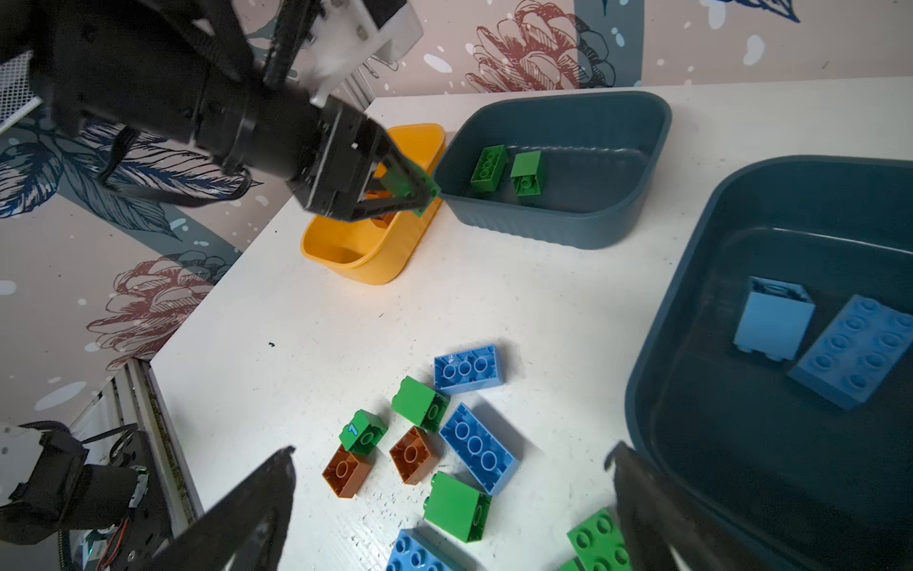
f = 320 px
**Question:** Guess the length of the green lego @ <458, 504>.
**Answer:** 4.8 centimetres

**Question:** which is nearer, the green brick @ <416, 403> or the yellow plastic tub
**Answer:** the green brick

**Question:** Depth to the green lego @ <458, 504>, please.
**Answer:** 24.0 centimetres

